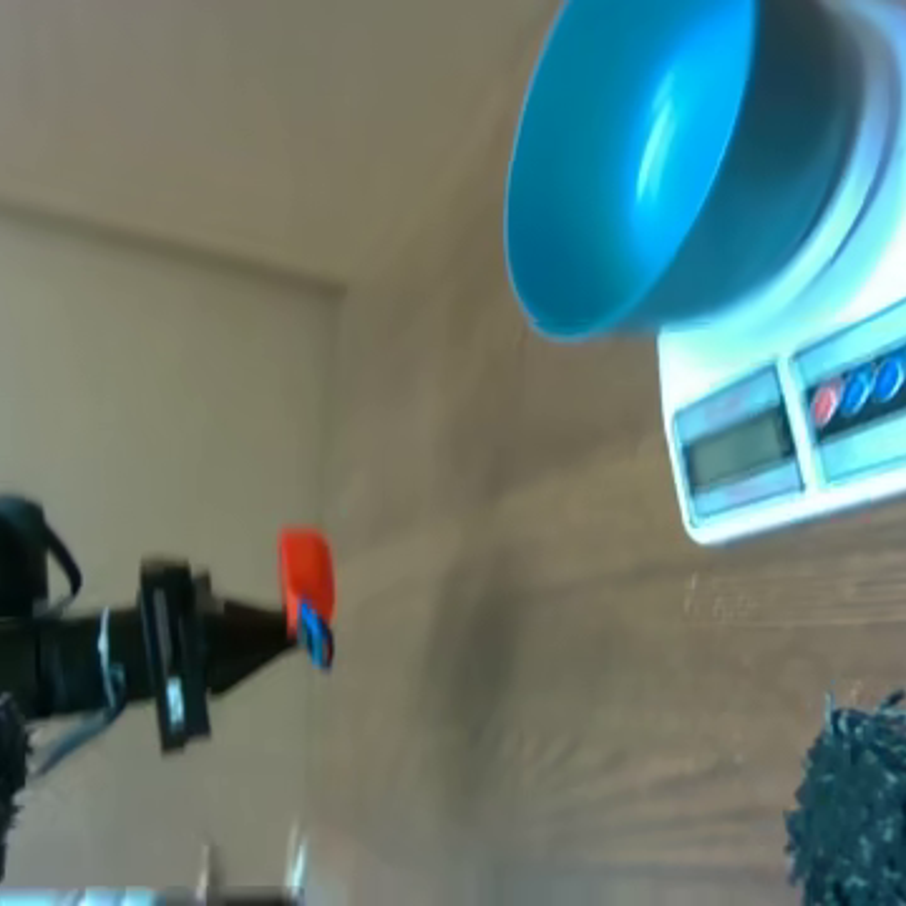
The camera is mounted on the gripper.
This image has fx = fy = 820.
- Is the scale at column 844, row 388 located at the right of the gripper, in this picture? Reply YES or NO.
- YES
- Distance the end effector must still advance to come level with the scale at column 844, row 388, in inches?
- 8.4 inches
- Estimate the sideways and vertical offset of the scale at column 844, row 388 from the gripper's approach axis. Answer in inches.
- 6.1 inches to the right; 1.3 inches down
